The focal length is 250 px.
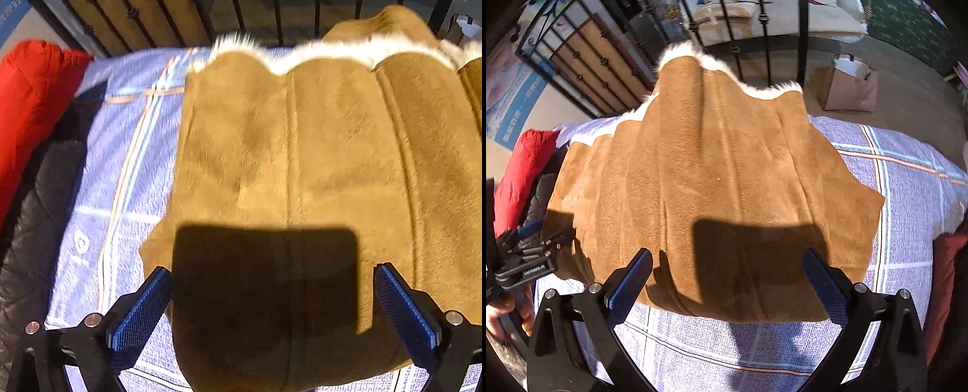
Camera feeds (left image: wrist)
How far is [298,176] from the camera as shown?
144mm

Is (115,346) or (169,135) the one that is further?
(169,135)

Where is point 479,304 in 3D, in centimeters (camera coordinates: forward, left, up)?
(8.7, -13.4, -6.5)

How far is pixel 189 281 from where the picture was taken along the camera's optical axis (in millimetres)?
120

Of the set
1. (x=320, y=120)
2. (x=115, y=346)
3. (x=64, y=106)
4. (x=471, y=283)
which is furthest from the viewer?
(x=64, y=106)

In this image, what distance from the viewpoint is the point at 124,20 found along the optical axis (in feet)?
2.13

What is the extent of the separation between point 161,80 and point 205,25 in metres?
0.55

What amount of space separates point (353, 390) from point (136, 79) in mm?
442

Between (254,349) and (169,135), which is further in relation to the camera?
(169,135)

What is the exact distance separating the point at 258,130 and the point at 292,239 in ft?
0.22

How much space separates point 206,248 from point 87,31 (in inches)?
40.35

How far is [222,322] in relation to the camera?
0.11m

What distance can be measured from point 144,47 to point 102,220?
32.01 inches

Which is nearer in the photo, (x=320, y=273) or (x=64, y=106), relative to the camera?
(x=320, y=273)

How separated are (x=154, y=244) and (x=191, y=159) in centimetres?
10.7

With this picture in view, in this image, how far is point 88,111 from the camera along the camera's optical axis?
0.32 m

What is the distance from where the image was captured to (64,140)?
296 millimetres

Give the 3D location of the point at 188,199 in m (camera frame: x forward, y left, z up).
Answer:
(0.133, 0.028, -0.002)

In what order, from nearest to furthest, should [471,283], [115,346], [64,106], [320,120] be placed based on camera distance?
1. [115,346]
2. [471,283]
3. [320,120]
4. [64,106]

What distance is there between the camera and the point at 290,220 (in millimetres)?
135

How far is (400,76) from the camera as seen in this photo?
139mm

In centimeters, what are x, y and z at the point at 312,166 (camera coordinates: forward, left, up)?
(14.5, -4.2, 1.7)

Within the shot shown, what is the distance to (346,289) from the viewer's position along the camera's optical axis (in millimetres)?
117
